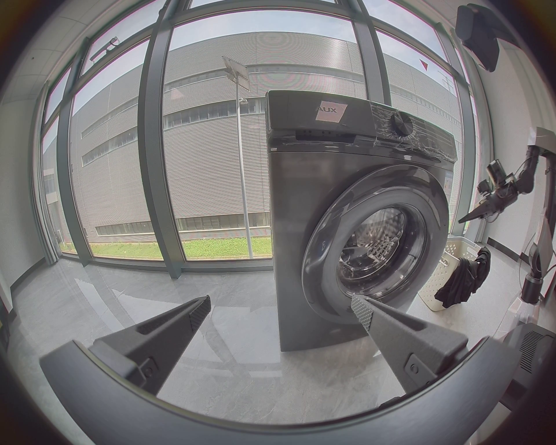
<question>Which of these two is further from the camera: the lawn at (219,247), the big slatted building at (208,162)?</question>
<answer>The lawn.</answer>
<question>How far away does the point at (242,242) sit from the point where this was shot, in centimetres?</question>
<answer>About 107.2 cm.</answer>
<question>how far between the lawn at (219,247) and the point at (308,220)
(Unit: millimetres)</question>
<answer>About 932 mm.</answer>
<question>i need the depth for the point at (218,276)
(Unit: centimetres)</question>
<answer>About 100.5 cm.</answer>
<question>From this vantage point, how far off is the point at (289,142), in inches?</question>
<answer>About 9.9 in.</answer>
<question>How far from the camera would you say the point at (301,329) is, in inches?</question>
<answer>About 17.1 in.</answer>
